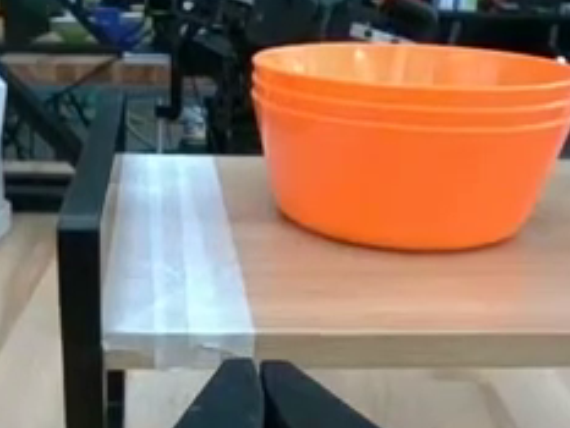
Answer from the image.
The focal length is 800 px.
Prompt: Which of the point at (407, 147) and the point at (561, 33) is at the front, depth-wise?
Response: point at (407, 147)

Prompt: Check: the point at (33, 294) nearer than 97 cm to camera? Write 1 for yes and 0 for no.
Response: 1

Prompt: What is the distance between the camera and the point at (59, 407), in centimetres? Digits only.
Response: 43.9

